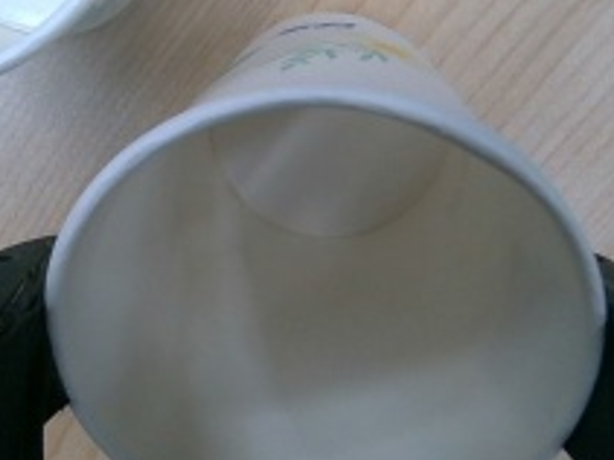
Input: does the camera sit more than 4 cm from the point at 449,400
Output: Yes.
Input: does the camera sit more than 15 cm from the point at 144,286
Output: No.
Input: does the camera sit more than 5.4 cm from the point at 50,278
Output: Yes.
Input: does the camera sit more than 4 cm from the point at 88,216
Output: Yes.
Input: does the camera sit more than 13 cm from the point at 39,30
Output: No.
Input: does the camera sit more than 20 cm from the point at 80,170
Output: No.
